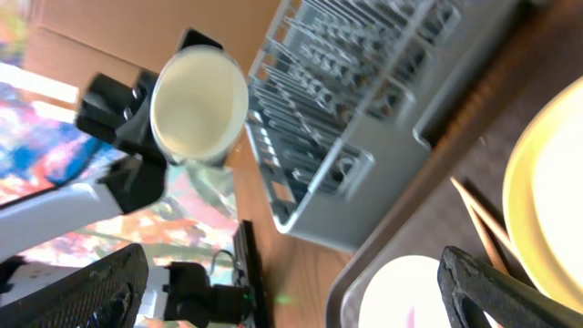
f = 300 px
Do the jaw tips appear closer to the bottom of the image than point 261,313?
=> No.
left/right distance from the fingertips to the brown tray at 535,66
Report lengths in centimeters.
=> 20.5 centimeters to the right, roughly.
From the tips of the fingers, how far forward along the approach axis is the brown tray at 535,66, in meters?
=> About 0.186 meters along the axis.
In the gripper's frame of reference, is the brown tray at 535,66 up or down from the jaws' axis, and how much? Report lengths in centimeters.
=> You'd move 4.2 centimeters up.
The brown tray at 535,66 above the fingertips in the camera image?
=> Yes.
